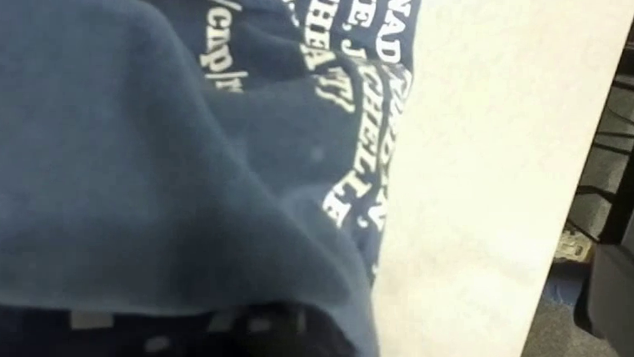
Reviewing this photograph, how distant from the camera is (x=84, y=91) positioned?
0.495 feet

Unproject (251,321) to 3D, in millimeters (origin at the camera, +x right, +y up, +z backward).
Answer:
(-13, -28, -119)

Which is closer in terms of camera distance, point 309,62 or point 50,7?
point 50,7

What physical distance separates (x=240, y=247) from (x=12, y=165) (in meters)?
0.057

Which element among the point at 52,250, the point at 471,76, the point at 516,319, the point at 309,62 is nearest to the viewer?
the point at 52,250

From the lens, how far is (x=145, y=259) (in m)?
0.151

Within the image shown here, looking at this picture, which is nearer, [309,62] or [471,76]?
[309,62]

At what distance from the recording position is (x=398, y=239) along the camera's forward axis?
10.92 inches

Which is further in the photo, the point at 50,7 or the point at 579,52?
the point at 579,52

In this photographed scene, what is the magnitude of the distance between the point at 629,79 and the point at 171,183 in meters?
0.317

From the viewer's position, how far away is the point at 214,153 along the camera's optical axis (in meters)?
0.152

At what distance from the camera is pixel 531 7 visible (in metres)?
0.279

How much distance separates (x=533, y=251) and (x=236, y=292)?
0.228 meters

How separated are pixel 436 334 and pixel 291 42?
0.174m

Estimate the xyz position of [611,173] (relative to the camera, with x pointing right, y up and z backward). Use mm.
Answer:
(185, 3, -380)

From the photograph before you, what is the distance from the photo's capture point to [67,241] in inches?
5.86

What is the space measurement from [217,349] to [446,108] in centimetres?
18.2

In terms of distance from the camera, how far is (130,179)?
15.2 centimetres

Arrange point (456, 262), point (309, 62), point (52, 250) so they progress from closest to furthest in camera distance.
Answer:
1. point (52, 250)
2. point (309, 62)
3. point (456, 262)

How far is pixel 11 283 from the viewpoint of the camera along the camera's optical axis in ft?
0.482

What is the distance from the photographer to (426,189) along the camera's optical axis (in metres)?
0.277

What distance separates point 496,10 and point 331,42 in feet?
0.291

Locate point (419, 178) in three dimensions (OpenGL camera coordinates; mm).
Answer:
(46, 0, -274)
